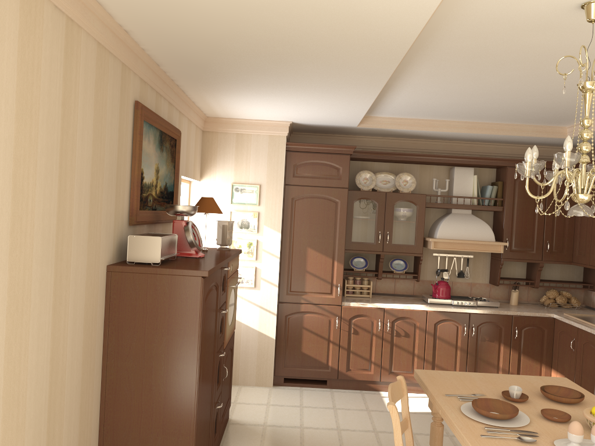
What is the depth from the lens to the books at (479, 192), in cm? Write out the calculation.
Opposite edges: (477, 177), (478, 205)
Physical size across the view ≈ 28.9 cm
Size in the image = sqrt((478 - 477)^2 + (205 - 177)^2) = 28 px
Focal length ≈ 520 px
Distance from the camera = focal length * physical size / size in the image = 520 * 28.9 / 28 = 536.7 cm
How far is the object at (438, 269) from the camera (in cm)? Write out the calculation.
Opposite edges: (437, 254), (438, 276)
Physical size across the view ≈ 23.5 cm
Size in the image = sqrt((438 - 437)^2 + (276 - 254)^2) = 22 px
Distance from the camera = focal length * physical size / size in the image = 520 * 23.5 / 22 = 555.5 cm
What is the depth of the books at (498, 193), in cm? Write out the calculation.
Opposite edges: (497, 181), (497, 206)
Physical size across the view ≈ 25.9 cm
Size in the image = 206 - 181 = 25 px
Distance from the camera = focal length * physical size / size in the image = 520 * 25.9 / 25 = 538.7 cm
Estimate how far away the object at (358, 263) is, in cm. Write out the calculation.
Opposite edges: (349, 263), (368, 263)
Physical size across the view ≈ 19.4 cm
Size in the image = 368 - 349 = 19 px
Distance from the camera = focal length * physical size / size in the image = 520 * 19.4 / 19 = 530.9 cm
